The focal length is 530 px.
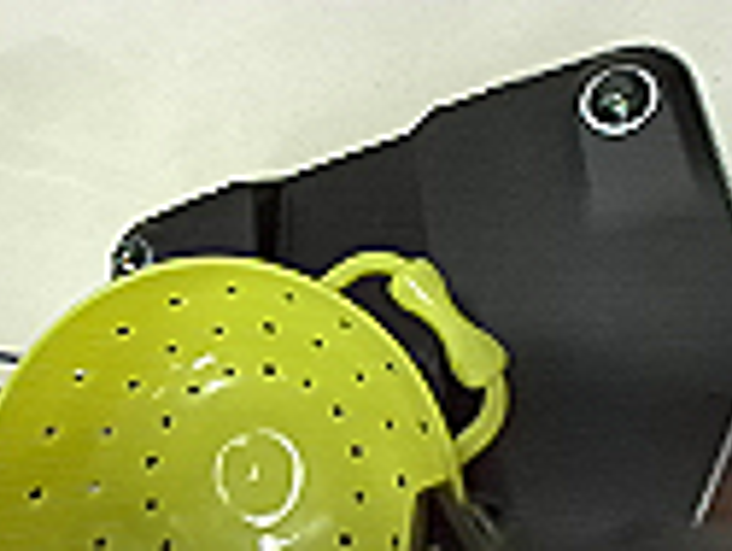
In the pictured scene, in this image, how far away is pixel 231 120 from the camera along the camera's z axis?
901 mm

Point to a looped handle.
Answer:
(447, 325)

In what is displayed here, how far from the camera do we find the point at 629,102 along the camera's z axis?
39.8cm

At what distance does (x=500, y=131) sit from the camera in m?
0.45

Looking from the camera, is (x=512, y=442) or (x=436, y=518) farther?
(x=512, y=442)

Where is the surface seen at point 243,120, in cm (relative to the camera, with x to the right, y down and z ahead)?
(-20.7, -26.2, 89.6)

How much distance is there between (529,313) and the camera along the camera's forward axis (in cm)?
40.7

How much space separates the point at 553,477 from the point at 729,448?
11.0cm

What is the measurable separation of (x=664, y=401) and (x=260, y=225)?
1.363 ft

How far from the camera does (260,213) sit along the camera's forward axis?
0.59 metres

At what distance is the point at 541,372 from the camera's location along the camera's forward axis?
393mm

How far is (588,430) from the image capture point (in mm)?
369

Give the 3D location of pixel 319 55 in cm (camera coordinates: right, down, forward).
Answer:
(-7.4, -34.7, 83.6)

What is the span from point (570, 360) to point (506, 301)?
65 millimetres

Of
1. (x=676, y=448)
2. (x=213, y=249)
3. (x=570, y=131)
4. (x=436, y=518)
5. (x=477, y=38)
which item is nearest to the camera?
(x=436, y=518)

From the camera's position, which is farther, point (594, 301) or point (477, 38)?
point (477, 38)

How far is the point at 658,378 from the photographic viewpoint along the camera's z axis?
0.36m

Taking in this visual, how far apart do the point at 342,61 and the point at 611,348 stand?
61.9 cm
